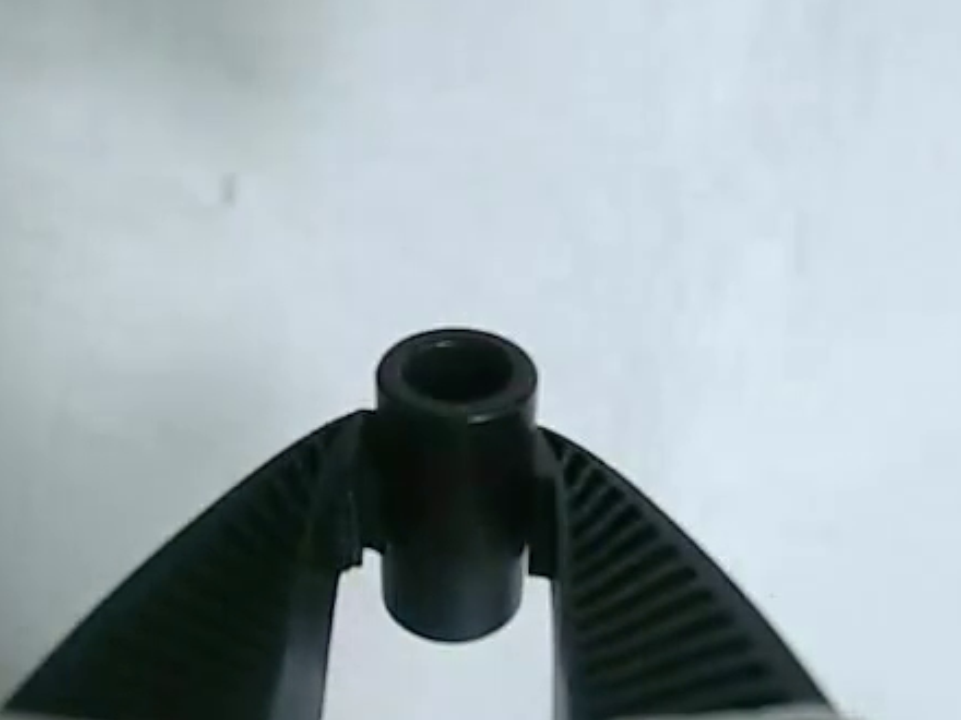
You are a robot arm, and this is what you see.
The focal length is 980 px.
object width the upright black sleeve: 2.2 centimeters
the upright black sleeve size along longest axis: 4.4 centimeters
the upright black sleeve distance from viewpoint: 12.9 centimeters
